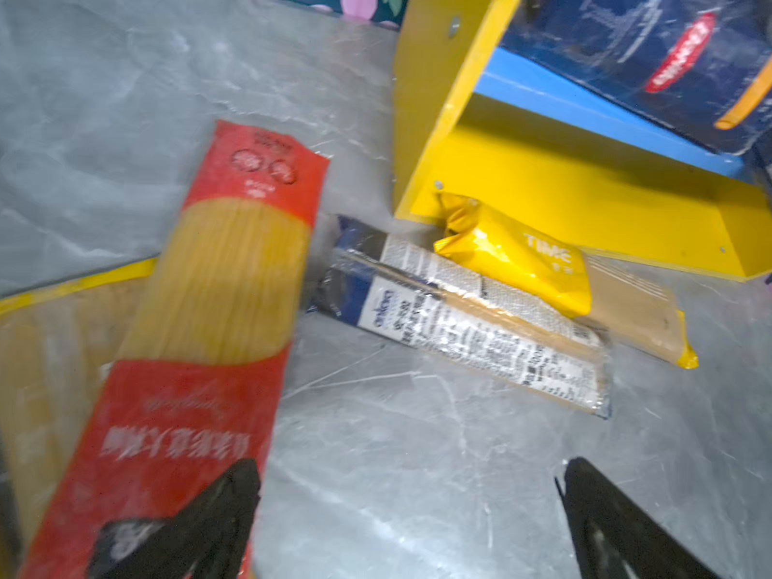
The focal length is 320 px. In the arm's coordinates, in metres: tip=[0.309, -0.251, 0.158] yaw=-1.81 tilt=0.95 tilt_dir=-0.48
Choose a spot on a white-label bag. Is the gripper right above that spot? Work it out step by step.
White-label bag: pixel (470, 321)
Spot straight below the gripper: (341, 467)
Gap right in the image ≈ 0.086 m
Gap up in the image ≈ 0.095 m
Image right, in the arm's axes = (cos(yaw), sin(yaw)) = (cos(-1.81), sin(-1.81)) = (-0.237, -0.972)
Image up, in the arm's axes = (-sin(yaw), cos(yaw)) = (0.972, -0.237)
Move = gap right × image right + gap up × image up = 0.086 × (-0.237, -0.972) + 0.095 × (0.972, -0.237) = (0.072, -0.106) m
Target = tip + move = (0.309, -0.251) + (0.072, -0.106) = (0.381, -0.357) m
Distance to move = √(0.072² + (-0.106)²) = 0.128 m
Lined up (within 0.02 m)? 0.128 ≥ 0.02, so no
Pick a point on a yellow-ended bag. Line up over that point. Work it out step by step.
Yellow-ended bag: pixel (516, 255)
Spot straight below the gripper: (341, 467)
Gap right in the image ≈ 0.126 m
Gap up in the image ≈ 0.150 m
Image right, in the arm's axes = (cos(yaw), sin(yaw)) = (cos(-1.81), sin(-1.81)) = (-0.237, -0.972)
Image up, in the arm's axes = (-sin(yaw), cos(yaw)) = (0.972, -0.237)
Move = gap right × image right + gap up × image up = 0.126 × (-0.237, -0.972) + 0.150 × (0.972, -0.237) = (0.116, -0.158) m
Target = tip + move = (0.309, -0.251) + (0.116, -0.158) = (0.425, -0.409) m
Distance to move = √(0.116² + (-0.158)²) = 0.196 m
Lined up to begin with (within 0.02 m)? 0.196 ≥ 0.02, so no
